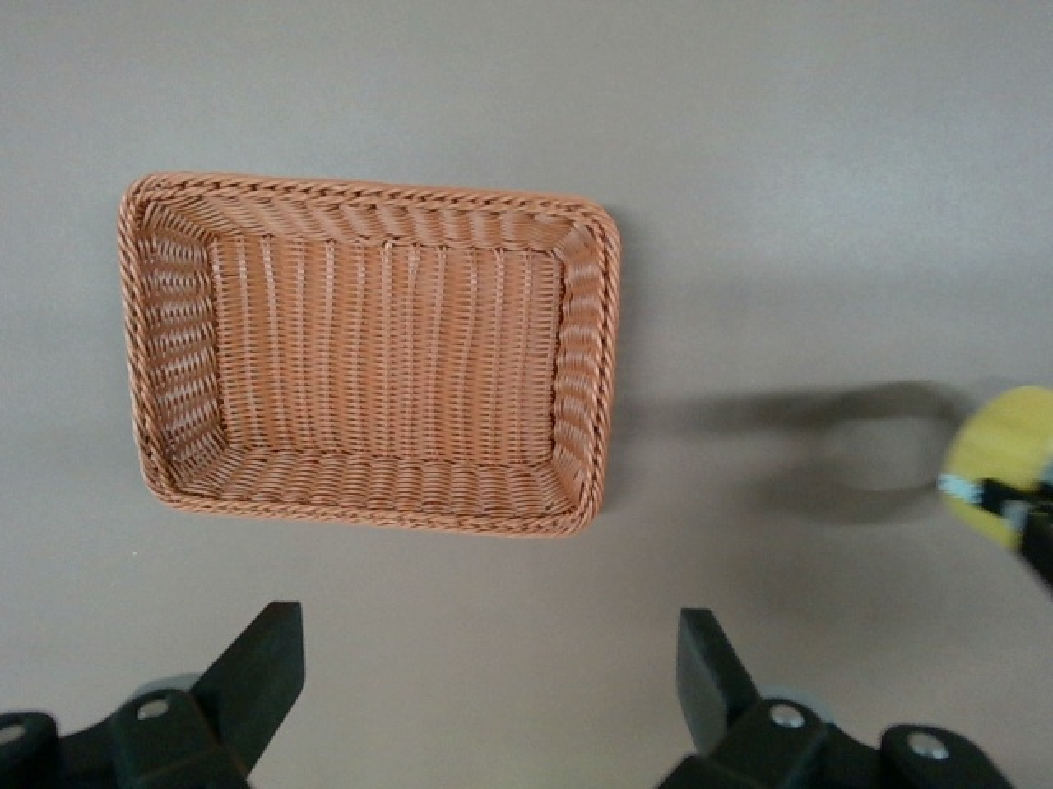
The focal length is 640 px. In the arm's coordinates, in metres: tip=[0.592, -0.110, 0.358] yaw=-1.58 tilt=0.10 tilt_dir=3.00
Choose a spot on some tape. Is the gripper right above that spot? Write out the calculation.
Tape: at (1007, 469)
Where the gripper would land: (524, 396)
Error right in the picture ≈ 0.269 m
Error up in the picture ≈ -0.016 m
Picture right, in the arm's axes = (cos(yaw), sin(yaw)) = (cos(-1.58), sin(-1.58)) = (-0.009, -1.000)
Picture up, in the arm's axes = (-sin(yaw), cos(yaw)) = (1.000, -0.009)
Move = error right × picture right + error up × picture up = 0.269 × (-0.009, -1.000) + (-0.016) × (1.000, -0.009) = (-0.018, -0.269) m
Goal = tip + move = (0.592, -0.110) + (-0.018, -0.269) = (0.574, -0.379) m
Length of the move = √((-0.018)² + (-0.269)²) = 0.270 m
Lined up (within 0.02 m)? 0.270 ≥ 0.02, so no
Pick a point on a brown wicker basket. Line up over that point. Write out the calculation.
Brown wicker basket: at (601, 378)
Where the gripper would land: (524, 396)
Error right in the picture ≈ 0.057 m
Error up in the picture ≈ 0.022 m
Picture right, in the arm's axes = (cos(yaw), sin(yaw)) = (cos(-1.58), sin(-1.58)) = (-0.009, -1.000)
Picture up, in the arm's axes = (-sin(yaw), cos(yaw)) = (1.000, -0.009)
Move = error right × picture right + error up × picture up = 0.057 × (-0.009, -1.000) + 0.022 × (1.000, -0.009) = (0.021, -0.057) m
Goal = tip + move = (0.592, -0.110) + (0.021, -0.057) = (0.613, -0.167) m
Length of the move = √(0.021² + (-0.057)²) = 0.061 m
Lined up already (within 0.02 m)? 0.061 ≥ 0.02, so no
